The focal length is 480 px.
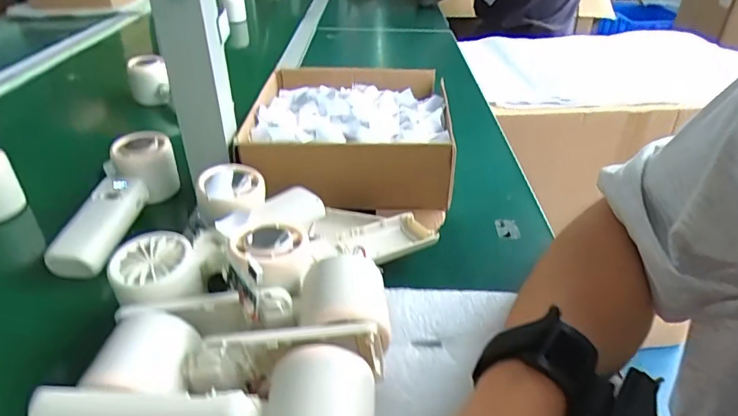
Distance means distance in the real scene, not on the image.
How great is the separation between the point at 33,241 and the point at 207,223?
0.248 metres

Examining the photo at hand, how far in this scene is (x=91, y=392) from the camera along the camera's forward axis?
23.6 centimetres

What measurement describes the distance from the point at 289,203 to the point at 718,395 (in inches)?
12.70

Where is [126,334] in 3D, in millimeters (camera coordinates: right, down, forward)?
(-147, 77, 293)

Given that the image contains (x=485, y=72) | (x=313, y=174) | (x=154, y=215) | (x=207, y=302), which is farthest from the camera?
(x=485, y=72)

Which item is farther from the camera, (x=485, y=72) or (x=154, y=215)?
(x=485, y=72)

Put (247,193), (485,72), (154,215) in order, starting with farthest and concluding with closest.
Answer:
1. (485,72)
2. (154,215)
3. (247,193)

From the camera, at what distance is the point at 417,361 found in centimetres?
31.6

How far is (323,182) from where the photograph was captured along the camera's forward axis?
445 millimetres

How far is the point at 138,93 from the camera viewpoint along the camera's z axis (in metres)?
0.697

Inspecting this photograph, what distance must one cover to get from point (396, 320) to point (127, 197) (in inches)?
10.76

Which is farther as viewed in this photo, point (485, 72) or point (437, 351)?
point (485, 72)

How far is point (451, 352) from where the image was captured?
32.4 centimetres

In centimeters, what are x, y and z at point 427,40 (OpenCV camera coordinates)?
(13.1, -37.3, 107.4)

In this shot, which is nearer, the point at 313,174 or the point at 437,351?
the point at 437,351

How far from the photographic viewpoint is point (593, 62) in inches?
48.74

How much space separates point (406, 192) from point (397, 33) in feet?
2.371

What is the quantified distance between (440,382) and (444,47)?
3.198ft

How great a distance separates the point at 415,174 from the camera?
445mm

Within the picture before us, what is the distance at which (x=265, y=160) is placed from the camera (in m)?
0.439

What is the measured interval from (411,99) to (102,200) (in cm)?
33.3

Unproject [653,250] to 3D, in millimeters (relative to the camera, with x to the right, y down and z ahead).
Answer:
(172, 25, 290)

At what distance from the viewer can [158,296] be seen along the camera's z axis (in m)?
0.305
